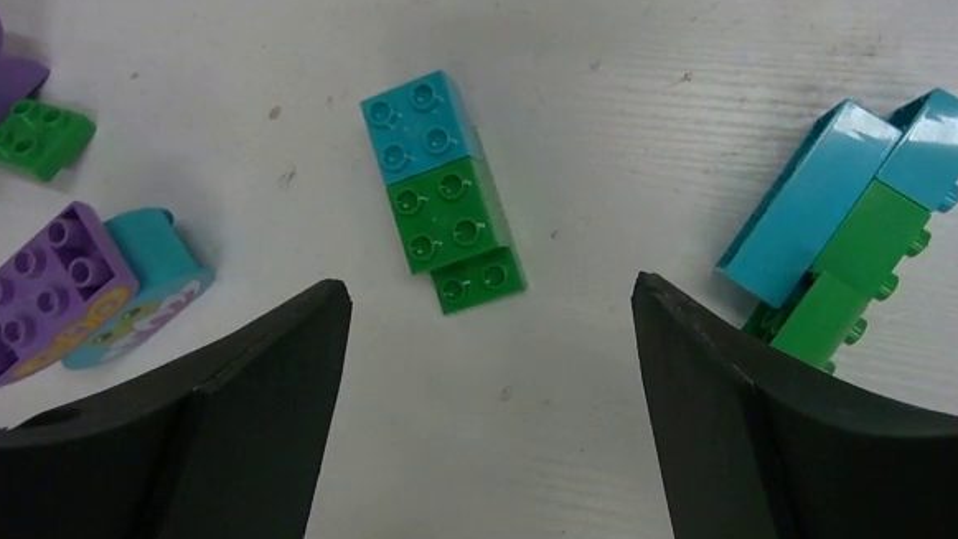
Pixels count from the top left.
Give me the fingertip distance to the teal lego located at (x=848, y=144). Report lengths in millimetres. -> 119 millimetres
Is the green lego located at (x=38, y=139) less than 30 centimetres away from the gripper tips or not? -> Yes
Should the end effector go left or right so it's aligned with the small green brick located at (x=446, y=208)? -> Left
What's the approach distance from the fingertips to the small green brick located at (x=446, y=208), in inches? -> 2.3 inches
